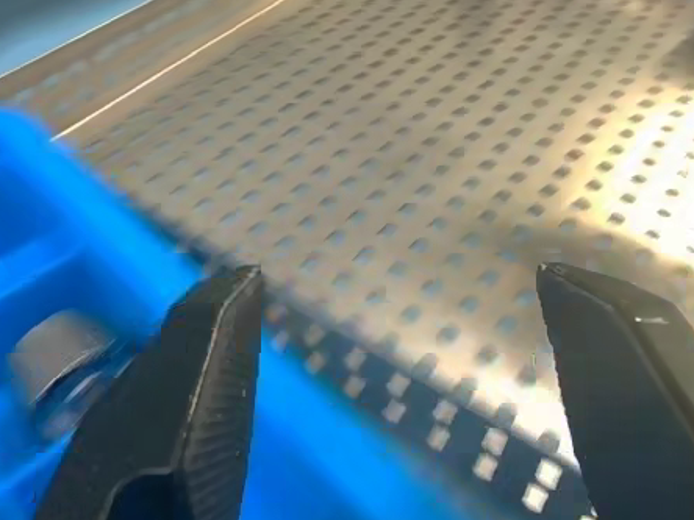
pixel (450, 274) z-depth ... 23cm.
d(pixel (414, 275), pixel (3, 305)) ... 14cm.
sensor-to-pixel (416, 270) distance ... 23cm.
pixel (414, 275) z-depth ... 23cm.
Distance (pixel (416, 270), pixel (477, 180)) ... 6cm.
real distance pixel (546, 150) to pixel (39, 156) ... 21cm.
sensor-to-pixel (546, 150) distance ... 28cm.
camera-to-pixel (39, 156) distance ... 19cm.
